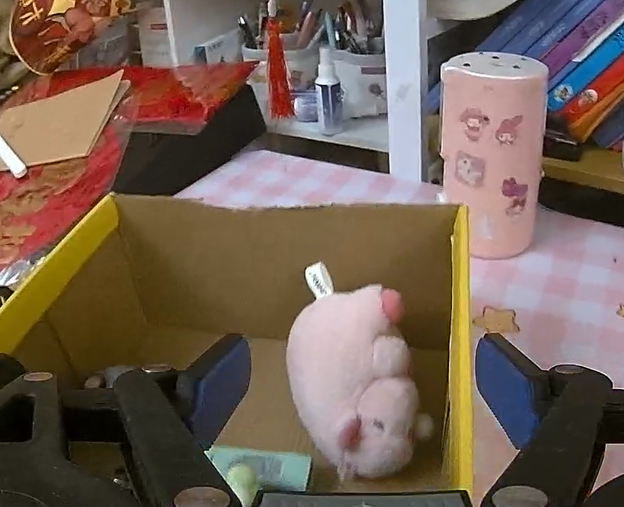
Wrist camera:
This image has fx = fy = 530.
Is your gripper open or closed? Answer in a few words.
It is open.
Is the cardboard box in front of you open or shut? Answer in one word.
Open
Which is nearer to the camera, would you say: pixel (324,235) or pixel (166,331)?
pixel (324,235)
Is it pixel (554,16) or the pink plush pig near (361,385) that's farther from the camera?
pixel (554,16)
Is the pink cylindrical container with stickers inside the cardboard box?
No, it is standing on the table outside the box.
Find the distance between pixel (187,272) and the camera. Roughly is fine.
0.36 meters
